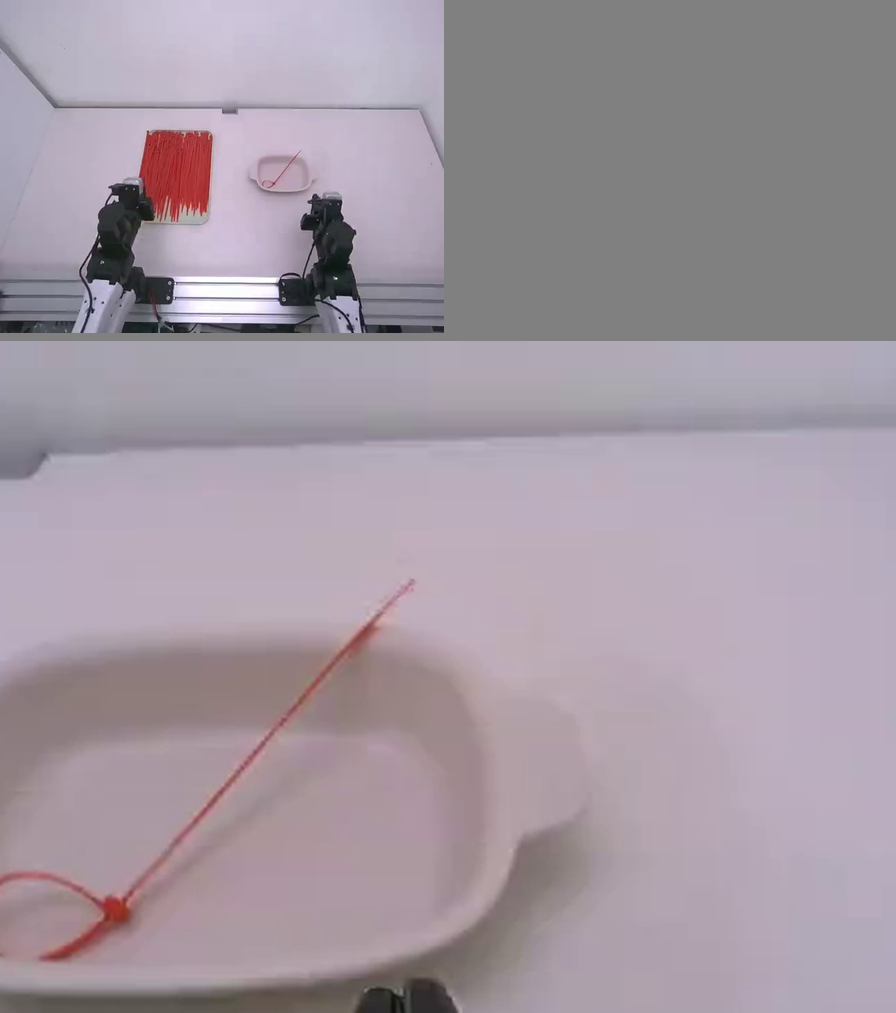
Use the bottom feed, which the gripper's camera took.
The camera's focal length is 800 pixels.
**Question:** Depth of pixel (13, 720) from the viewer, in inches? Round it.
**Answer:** 11 in

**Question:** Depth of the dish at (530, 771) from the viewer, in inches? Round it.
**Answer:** 10 in

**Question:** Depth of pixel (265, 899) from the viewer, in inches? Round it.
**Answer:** 10 in

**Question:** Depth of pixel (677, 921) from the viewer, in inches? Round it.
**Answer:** 10 in

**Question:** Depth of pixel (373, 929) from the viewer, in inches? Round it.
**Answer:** 10 in

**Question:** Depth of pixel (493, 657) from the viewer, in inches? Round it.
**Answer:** 14 in

